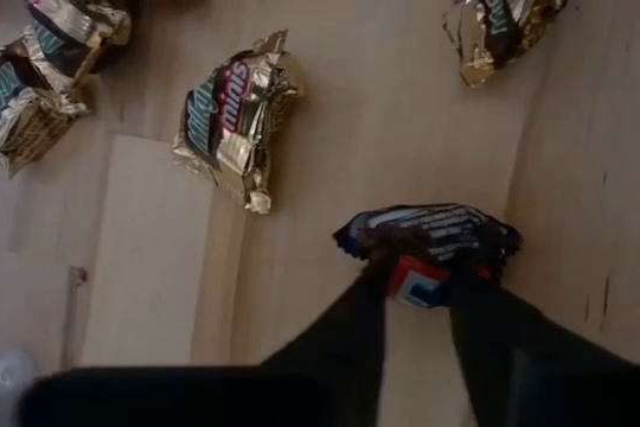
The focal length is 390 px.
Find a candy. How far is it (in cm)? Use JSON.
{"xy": [238, 104], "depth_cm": 10.4}
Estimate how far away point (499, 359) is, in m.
0.07
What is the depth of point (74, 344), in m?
0.14
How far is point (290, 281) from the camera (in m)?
0.12
